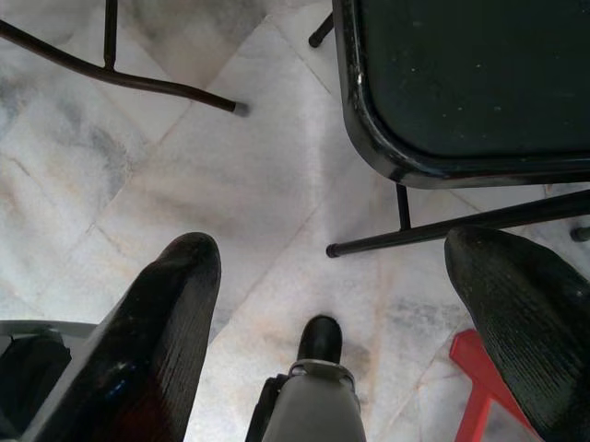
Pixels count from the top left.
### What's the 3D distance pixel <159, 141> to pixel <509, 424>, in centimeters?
80.3 centimeters

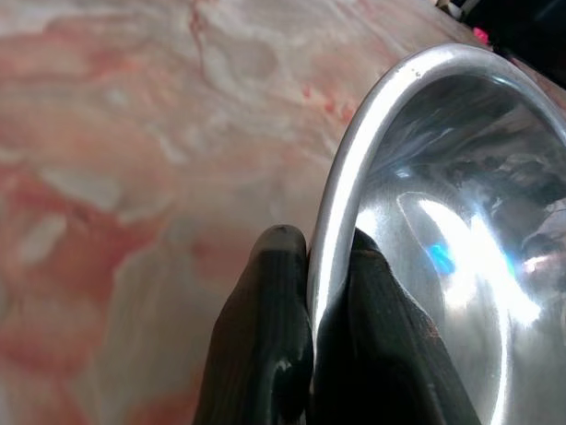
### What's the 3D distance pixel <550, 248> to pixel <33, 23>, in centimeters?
30.1 centimeters

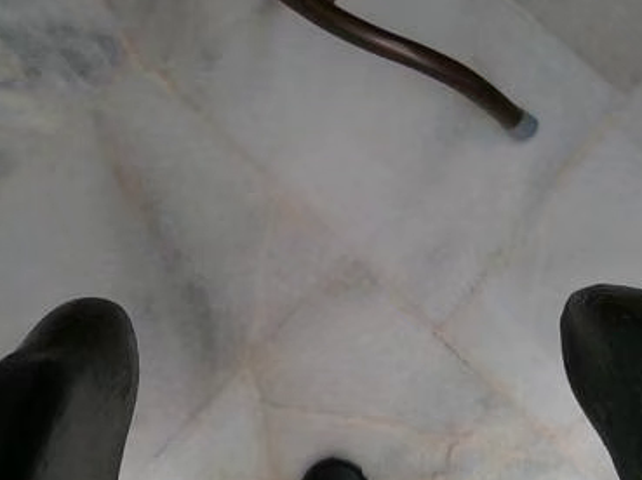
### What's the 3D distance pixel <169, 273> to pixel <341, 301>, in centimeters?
16.9 centimeters

